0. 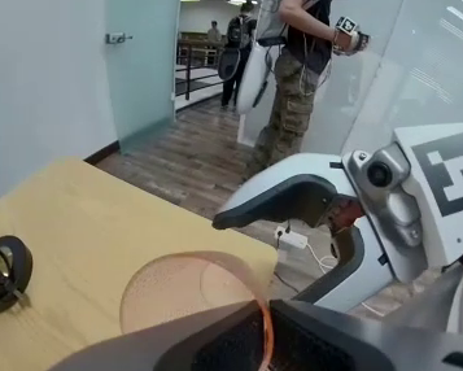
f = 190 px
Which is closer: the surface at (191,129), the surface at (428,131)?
The surface at (428,131)
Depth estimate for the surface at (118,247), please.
About 11.4 in
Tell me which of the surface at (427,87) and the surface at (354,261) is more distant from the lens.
The surface at (427,87)
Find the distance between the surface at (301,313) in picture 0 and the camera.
About 3.1 in
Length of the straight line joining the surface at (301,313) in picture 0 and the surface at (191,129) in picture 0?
About 93.0 in
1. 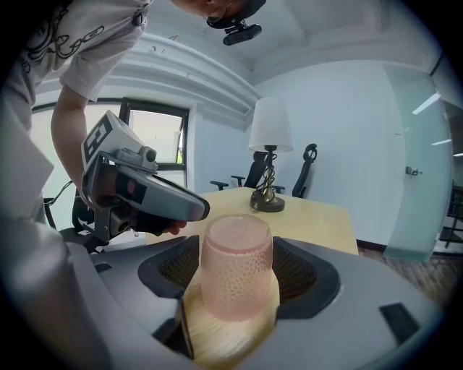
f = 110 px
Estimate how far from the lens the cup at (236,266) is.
About 2.6 in
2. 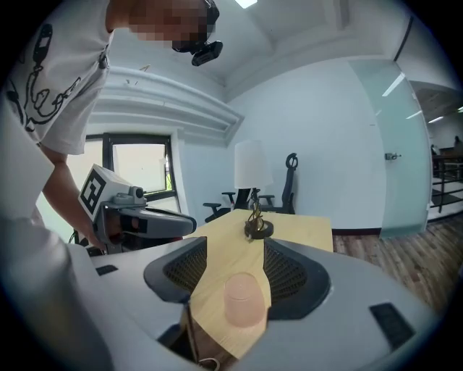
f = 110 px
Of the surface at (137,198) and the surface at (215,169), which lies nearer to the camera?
The surface at (137,198)
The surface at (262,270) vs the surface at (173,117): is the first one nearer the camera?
Yes
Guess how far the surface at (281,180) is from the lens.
About 58.1 in
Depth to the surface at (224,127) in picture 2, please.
About 77.6 in
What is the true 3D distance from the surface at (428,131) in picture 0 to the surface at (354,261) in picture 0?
About 4.0 in
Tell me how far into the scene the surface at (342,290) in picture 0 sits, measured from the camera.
About 3.9 in
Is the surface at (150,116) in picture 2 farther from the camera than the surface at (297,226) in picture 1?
Yes
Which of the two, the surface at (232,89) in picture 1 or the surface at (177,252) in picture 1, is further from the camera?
The surface at (232,89) in picture 1
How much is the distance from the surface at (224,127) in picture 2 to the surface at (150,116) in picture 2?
About 50.7 in
